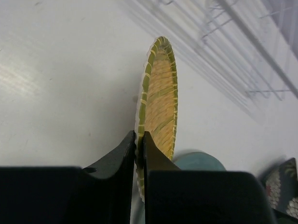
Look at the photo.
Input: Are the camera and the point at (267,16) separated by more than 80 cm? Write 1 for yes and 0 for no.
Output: 0
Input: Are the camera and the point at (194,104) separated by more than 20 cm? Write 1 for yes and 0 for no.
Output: 1
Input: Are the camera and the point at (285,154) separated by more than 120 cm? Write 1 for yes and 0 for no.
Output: 0
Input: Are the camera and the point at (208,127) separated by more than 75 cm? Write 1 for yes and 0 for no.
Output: 0
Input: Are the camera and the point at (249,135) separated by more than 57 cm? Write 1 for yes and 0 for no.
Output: 0
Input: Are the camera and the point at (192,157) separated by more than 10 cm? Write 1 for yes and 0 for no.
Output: 1
